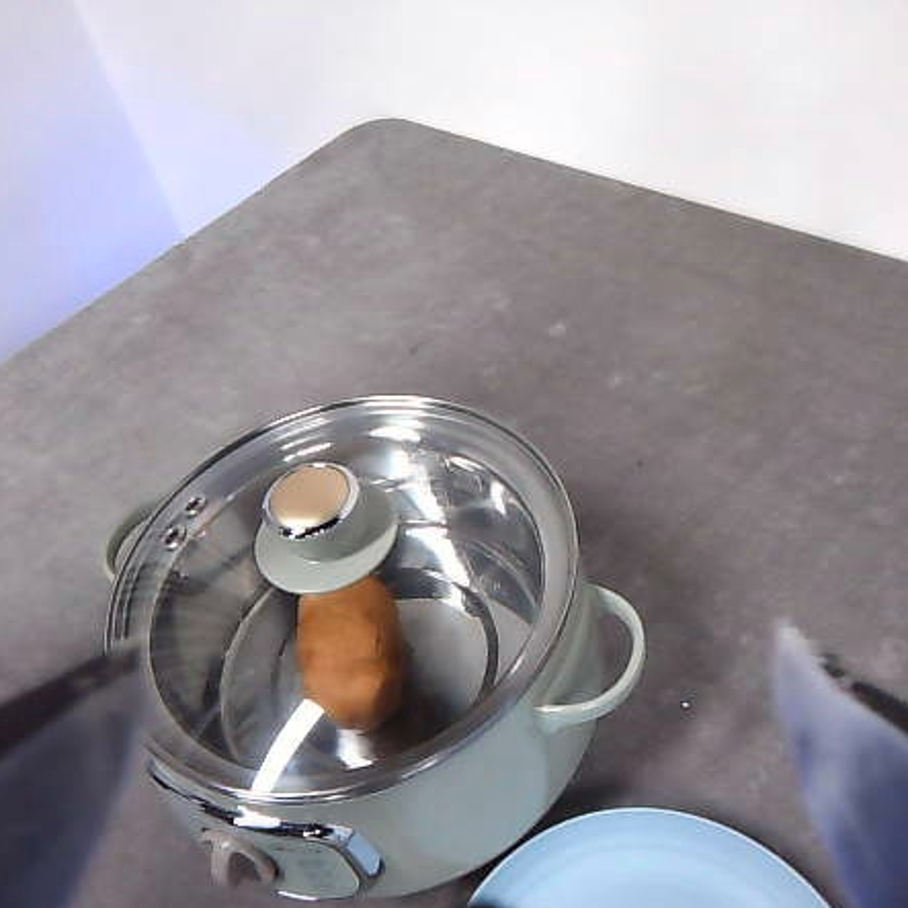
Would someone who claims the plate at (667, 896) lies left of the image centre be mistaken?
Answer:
yes
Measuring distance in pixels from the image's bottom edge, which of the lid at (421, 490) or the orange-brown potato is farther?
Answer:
the lid
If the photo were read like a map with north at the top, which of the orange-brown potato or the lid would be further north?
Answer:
the lid
